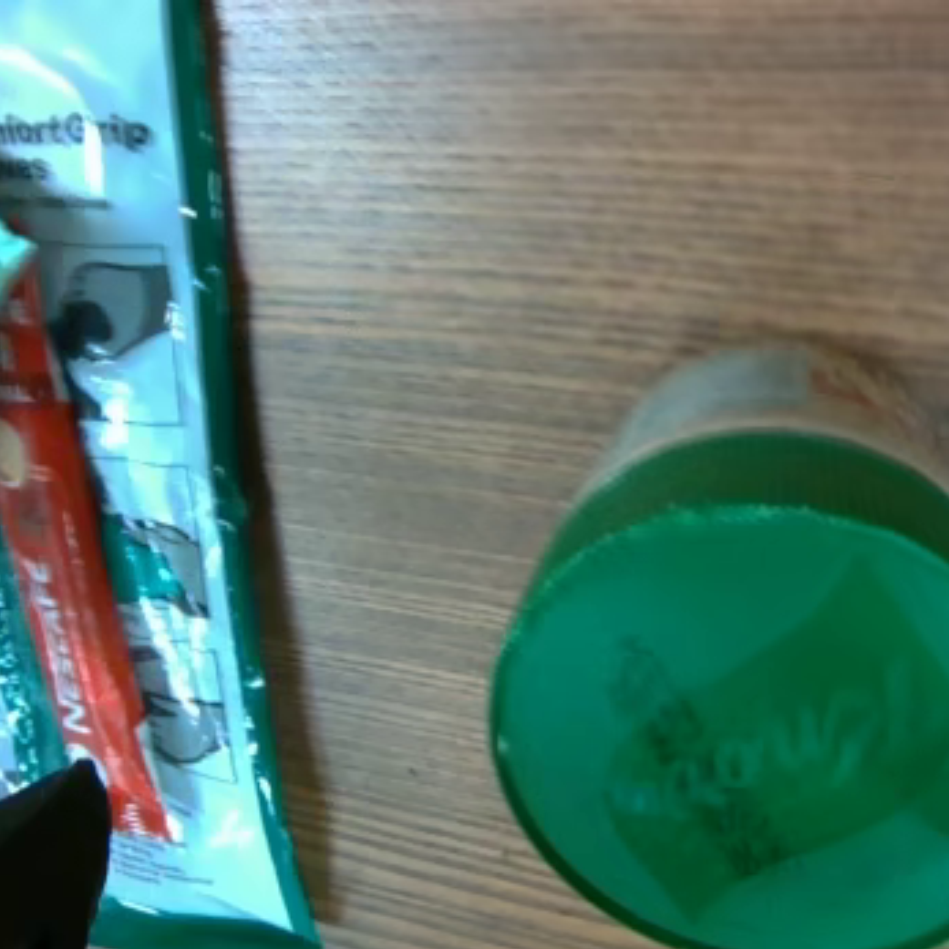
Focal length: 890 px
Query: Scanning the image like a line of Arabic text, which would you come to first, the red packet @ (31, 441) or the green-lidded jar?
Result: the green-lidded jar
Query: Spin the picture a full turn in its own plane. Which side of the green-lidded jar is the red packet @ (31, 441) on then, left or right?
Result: left
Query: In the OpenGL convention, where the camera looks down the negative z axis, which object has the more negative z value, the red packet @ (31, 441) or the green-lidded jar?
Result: the red packet
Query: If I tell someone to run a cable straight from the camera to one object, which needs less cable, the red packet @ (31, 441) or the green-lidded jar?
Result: the green-lidded jar
